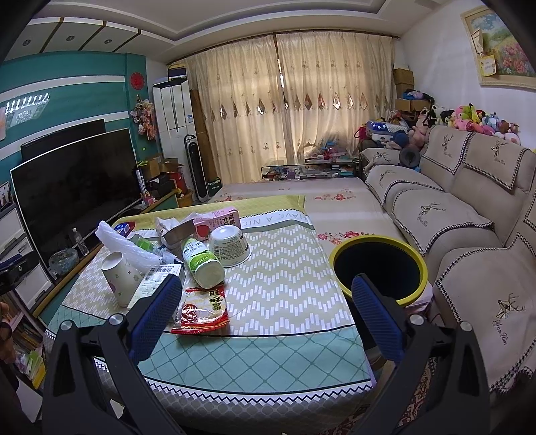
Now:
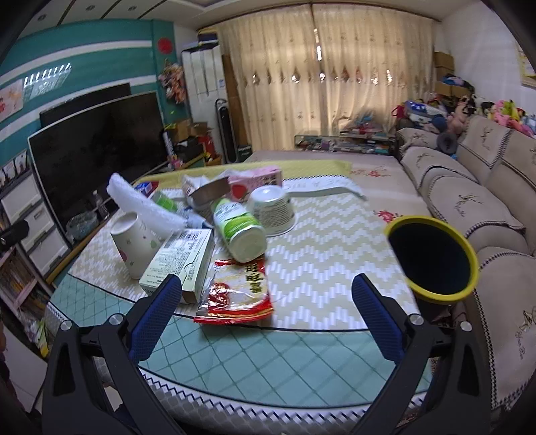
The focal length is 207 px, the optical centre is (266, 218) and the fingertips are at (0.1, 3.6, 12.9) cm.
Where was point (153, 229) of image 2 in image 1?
[135, 266]
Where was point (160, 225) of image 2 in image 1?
[141, 262]
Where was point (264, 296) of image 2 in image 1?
[222, 312]
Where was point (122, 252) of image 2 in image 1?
[111, 284]
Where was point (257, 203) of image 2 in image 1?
[215, 241]
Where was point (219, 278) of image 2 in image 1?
[189, 301]
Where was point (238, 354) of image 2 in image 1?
[206, 356]
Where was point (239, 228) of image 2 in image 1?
[201, 262]
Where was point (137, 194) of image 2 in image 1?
[120, 238]
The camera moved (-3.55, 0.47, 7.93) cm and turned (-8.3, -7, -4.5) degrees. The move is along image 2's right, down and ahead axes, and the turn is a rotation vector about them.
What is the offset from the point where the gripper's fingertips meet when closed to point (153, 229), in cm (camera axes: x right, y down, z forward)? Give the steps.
Match in image 1: (135, 266)
Lens distortion: too large to triangulate
Depth by eye ~ 29.3 cm
Right of the camera ~ -17.9 cm
Down from the camera ~ 1.7 cm
From the fingertips = (right, down, depth) - fingertips = (-17.9, 1.7, 29.3) - (0.1, 3.6, 12.9) = (-18.0, -1.9, 16.4) cm
Would closing now pinch that exact spot? no
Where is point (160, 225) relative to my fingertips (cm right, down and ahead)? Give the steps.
Match in image 1: (141, 262)
Lens distortion: too large to triangulate
Depth by eye ~ 29.2 cm
Right of the camera ~ -16.4 cm
Down from the camera ~ 1.0 cm
From the fingertips = (right, down, depth) - fingertips = (-16.4, 1.0, 29.2) - (0.1, 3.6, 12.9) = (-16.5, -2.6, 16.3) cm
Would closing now pinch that exact spot? no
